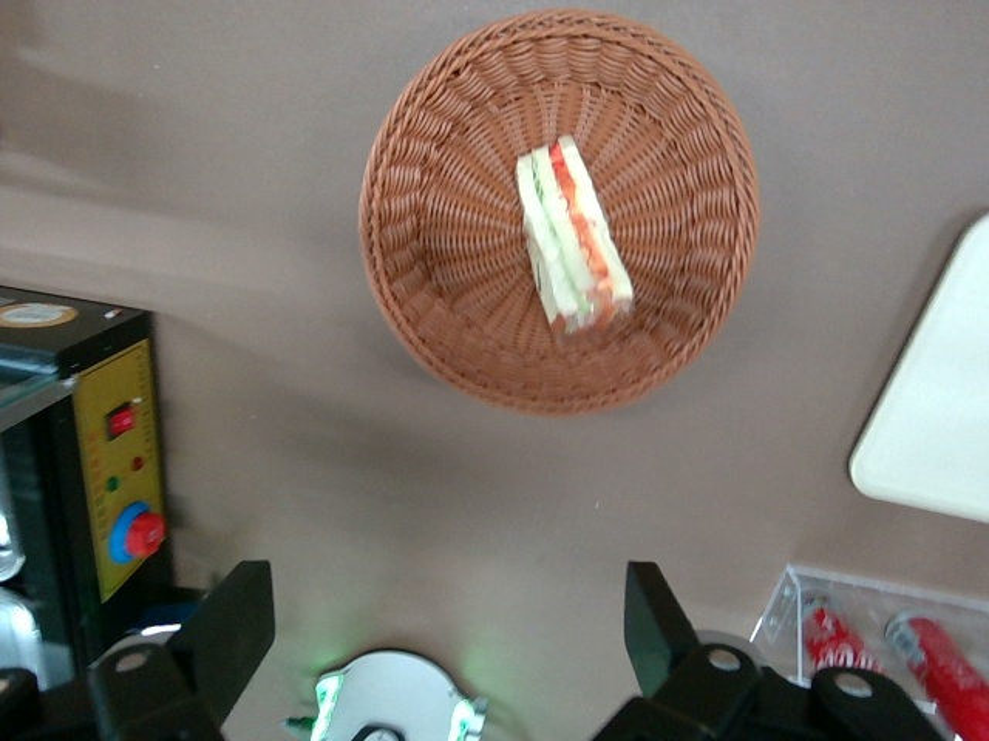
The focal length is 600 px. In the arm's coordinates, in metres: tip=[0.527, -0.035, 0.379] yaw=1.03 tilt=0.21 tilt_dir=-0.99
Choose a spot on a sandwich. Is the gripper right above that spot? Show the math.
Sandwich: pixel (578, 270)
Spot straight below the gripper: (521, 288)
Error right in the picture ≈ 0.042 m
Error up in the picture ≈ 0.035 m
Picture right, in the arm's axes = (cos(yaw), sin(yaw)) = (cos(1.03), sin(1.03)) = (0.515, 0.857)
Picture up, in the arm's axes = (-sin(yaw), cos(yaw)) = (-0.857, 0.515)
Move = error right × picture right + error up × picture up = 0.042 × (0.515, 0.857) + 0.035 × (-0.857, 0.515) = (-0.008, 0.054) m
Goal = tip + move = (0.527, -0.035) + (-0.008, 0.054) = (0.519, 0.019) m
Length of the move = √((-0.008)² + 0.054²) = 0.055 m
Lined up (within 0.02 m)? 0.055 ≥ 0.02, so no
